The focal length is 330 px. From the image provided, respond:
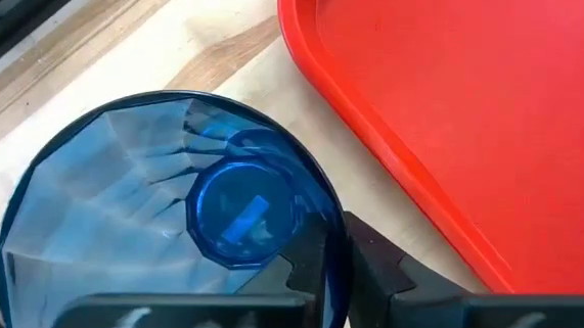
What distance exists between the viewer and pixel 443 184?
19.3 centimetres

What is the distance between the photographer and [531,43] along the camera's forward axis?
0.195 meters

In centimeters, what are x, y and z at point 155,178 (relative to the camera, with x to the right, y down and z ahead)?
(-4.5, 0.5, 11.1)

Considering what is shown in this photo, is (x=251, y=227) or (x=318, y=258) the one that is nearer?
(x=318, y=258)

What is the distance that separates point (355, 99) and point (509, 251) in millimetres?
131

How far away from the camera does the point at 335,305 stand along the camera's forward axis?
0.278 ft

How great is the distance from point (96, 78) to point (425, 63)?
194 mm

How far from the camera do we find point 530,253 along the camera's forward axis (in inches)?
7.54

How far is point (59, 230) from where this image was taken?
0.335 feet

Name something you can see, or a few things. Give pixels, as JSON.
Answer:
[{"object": "cup", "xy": [169, 219]}]

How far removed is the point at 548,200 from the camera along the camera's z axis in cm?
19.2

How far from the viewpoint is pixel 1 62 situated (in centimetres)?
19.8

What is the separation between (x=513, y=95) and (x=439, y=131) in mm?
51

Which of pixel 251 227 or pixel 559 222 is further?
pixel 559 222

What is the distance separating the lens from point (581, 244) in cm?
19.1

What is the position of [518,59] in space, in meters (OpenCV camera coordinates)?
(0.137, -0.063, 0.195)

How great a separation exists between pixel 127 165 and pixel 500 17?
0.218 m

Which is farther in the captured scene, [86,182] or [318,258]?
[86,182]
